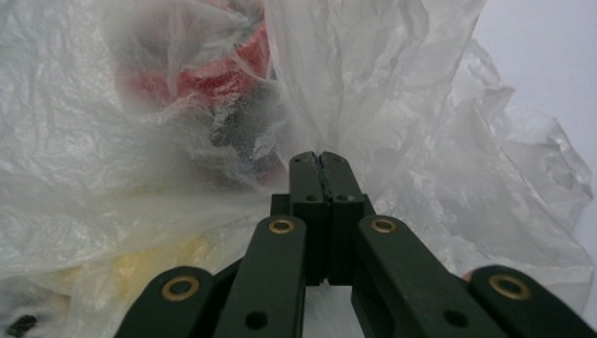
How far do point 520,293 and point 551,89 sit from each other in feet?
0.536

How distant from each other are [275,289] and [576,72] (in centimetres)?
21.0

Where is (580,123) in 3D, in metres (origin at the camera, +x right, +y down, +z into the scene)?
(0.139, -0.022, 0.149)

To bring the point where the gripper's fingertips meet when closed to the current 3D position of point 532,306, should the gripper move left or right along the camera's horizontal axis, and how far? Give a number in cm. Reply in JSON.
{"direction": "right", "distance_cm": 3.0}

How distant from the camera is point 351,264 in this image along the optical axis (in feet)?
0.267

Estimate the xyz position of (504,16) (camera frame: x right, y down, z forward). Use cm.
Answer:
(14.4, -10.6, 21.1)

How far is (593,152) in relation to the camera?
0.458 ft

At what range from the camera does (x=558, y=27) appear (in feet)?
0.637

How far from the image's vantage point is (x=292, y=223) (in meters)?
0.071

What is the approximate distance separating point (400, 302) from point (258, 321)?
0.081 ft

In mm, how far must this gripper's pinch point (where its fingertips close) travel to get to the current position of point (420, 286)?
61

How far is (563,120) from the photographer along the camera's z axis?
0.152 m

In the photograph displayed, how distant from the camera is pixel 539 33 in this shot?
19.4 cm

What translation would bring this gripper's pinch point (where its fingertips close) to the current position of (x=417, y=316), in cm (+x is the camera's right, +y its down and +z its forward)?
(1.0, 1.7, -6.3)

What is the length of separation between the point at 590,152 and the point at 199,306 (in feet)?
0.585

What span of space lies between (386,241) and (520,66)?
0.578 feet

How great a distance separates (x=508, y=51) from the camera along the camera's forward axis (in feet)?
0.620

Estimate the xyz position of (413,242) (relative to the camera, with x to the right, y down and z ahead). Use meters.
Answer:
(0.025, 0.016, 0.066)

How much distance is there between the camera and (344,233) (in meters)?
0.080

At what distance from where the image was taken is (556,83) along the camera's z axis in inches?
6.56

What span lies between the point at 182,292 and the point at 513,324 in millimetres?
54
